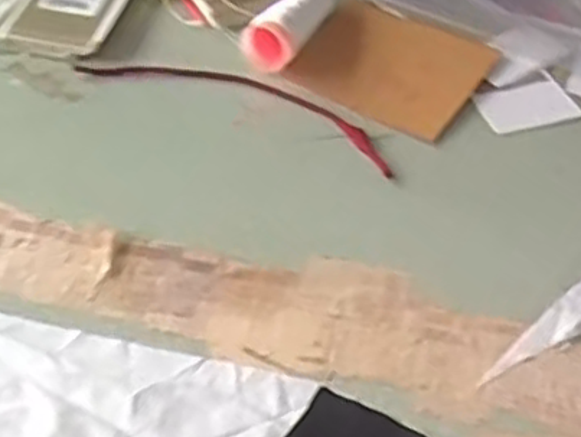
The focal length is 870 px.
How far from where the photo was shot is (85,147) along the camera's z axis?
0.649 meters

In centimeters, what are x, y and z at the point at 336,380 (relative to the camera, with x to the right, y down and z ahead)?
(2.8, 9.8, 52.2)

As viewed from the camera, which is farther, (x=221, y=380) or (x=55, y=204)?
(x=55, y=204)

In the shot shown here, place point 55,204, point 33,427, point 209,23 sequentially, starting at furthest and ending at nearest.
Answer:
point 209,23
point 55,204
point 33,427

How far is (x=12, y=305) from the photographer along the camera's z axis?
0.543m

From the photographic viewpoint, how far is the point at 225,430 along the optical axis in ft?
1.625

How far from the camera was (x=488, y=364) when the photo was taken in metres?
0.535

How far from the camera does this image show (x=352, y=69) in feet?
2.409

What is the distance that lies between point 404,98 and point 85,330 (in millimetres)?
328

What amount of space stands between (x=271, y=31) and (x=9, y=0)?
22.7cm

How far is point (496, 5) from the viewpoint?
79.1 centimetres

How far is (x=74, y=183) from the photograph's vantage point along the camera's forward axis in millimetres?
632

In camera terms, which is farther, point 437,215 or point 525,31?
point 525,31

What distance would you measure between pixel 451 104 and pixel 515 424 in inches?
11.43

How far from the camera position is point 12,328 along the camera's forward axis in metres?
0.529

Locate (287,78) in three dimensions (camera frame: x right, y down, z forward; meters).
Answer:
(-0.002, -0.113, 0.706)

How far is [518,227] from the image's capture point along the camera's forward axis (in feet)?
2.076

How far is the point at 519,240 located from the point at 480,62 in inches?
6.90

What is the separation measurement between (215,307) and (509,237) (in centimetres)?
22.3

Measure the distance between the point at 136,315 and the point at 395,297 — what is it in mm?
168

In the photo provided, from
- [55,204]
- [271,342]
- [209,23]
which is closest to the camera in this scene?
[271,342]

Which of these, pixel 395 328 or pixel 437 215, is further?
pixel 437 215

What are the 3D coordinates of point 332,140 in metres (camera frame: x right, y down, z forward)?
(0.032, -0.059, 0.662)
